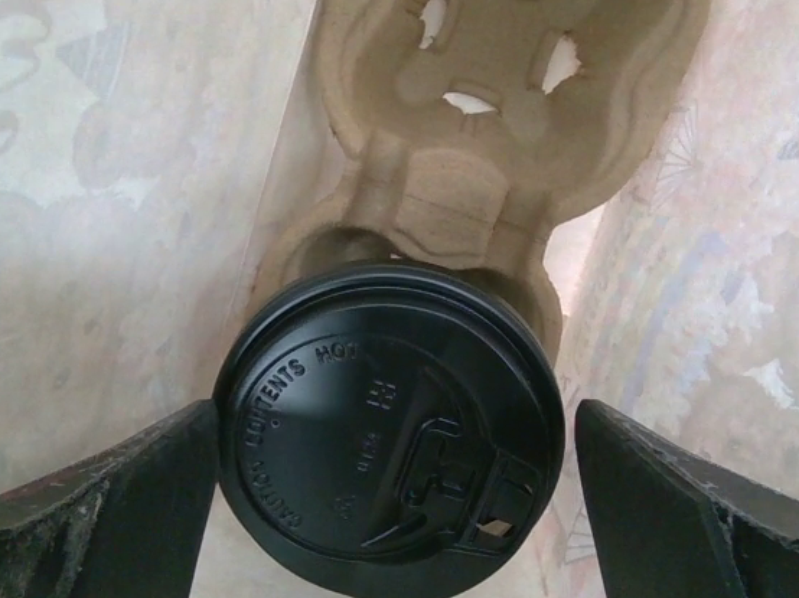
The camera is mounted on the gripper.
### How far to the side of the end effector does the black lid lie?
0.1 in to the left.

